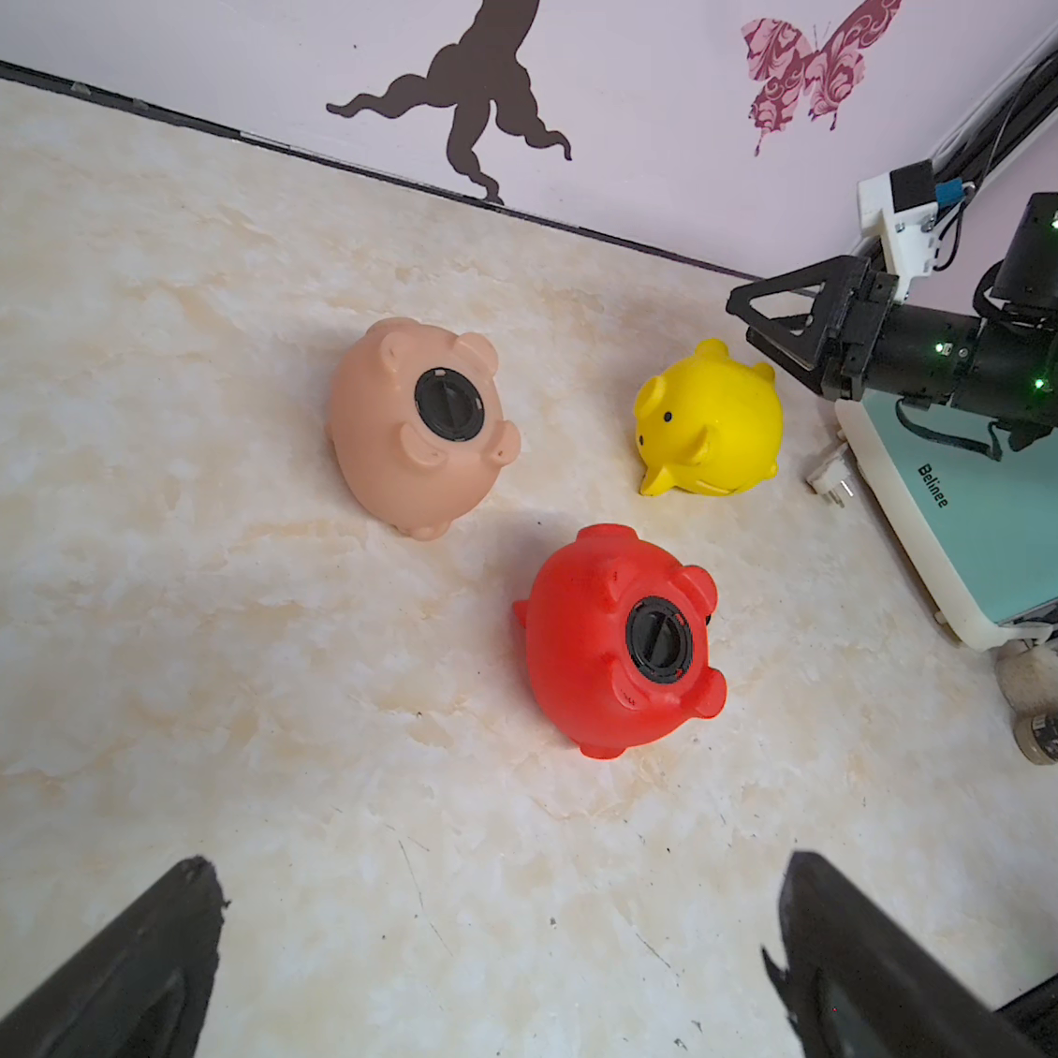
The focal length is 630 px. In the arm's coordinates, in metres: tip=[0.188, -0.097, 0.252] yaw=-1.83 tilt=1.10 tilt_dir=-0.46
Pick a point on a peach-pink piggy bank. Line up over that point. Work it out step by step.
Peach-pink piggy bank: pixel (415, 429)
Where the gripper would land: (293, 957)
Offset right in the image ≈ 0.014 m
Offset up in the image ≈ 0.222 m
Image right, in the arm's axes = (cos(yaw), sin(yaw)) = (cos(-1.83), sin(-1.83)) = (-0.256, -0.967)
Image up, in the arm's axes = (-sin(yaw), cos(yaw)) = (0.967, -0.256)
Move = offset right · image right + offset up · image up = 0.014 · (-0.256, -0.967) + 0.222 · (0.967, -0.256) = (0.211, -0.070) m
New position = tip + move = (0.188, -0.097) + (0.211, -0.070) = (0.399, -0.167) m
Length of the move = √(0.211² + (-0.070)²) = 0.222 m
Lined up before the move (within 0.02 m)? 0.222 ≥ 0.02, so no
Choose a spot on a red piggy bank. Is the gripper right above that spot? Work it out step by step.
Red piggy bank: pixel (619, 642)
Where the gripper would land: (293, 957)
Offset right in the image ≈ 0.128 m
Offset up in the image ≈ 0.126 m
Image right, in the arm's axes = (cos(yaw), sin(yaw)) = (cos(-1.83), sin(-1.83)) = (-0.256, -0.967)
Image up, in the arm's axes = (-sin(yaw), cos(yaw)) = (0.967, -0.256)
Move = offset right · image right + offset up · image up = 0.128 · (-0.256, -0.967) + 0.126 · (0.967, -0.256) = (0.089, -0.156) m
New position = tip + move = (0.188, -0.097) + (0.089, -0.156) = (0.277, -0.253) m
Length of the move = √(0.089² + (-0.156)²) = 0.180 m
Lined up (within 0.02 m)? 0.180 ≥ 0.02, so no
